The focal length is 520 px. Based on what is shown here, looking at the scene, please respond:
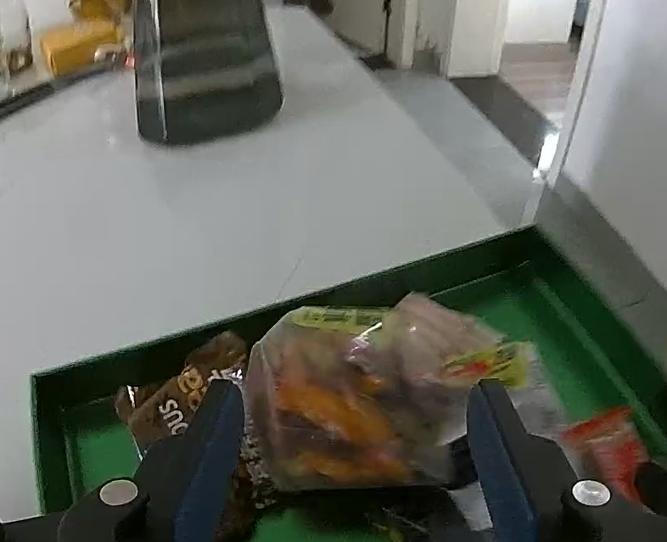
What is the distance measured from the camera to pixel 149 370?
0.819 feet

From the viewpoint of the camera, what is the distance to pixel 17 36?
20.99 inches

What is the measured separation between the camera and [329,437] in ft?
0.600

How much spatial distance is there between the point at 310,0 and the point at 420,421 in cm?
36.7

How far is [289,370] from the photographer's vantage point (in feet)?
0.625

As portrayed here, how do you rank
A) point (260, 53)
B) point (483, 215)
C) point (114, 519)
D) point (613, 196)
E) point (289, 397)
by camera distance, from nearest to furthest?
1. point (114, 519)
2. point (289, 397)
3. point (483, 215)
4. point (260, 53)
5. point (613, 196)

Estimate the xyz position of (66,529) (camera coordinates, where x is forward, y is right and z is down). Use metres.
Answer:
(0.064, -0.040, 0.039)

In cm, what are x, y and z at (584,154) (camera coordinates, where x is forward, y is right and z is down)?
(145.8, 78.0, -36.0)

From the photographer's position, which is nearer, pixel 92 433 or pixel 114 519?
pixel 114 519

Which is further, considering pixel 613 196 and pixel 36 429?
pixel 613 196

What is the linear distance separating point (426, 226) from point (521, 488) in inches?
11.13

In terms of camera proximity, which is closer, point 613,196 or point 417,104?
point 613,196

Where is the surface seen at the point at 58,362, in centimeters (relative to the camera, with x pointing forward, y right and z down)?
(26.9, -16.0, 5.4)

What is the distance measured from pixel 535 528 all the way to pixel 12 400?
0.283 m

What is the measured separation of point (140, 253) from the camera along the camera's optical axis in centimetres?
33.1

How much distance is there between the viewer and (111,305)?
0.983 feet

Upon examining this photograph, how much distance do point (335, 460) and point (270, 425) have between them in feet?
0.091

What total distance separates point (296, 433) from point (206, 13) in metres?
0.332

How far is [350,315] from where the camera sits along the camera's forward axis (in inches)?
8.07

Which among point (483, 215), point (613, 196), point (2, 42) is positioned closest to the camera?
point (483, 215)

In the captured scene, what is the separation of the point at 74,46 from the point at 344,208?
433 millimetres

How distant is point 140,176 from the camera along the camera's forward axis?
15.40 inches

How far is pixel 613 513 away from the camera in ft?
0.216
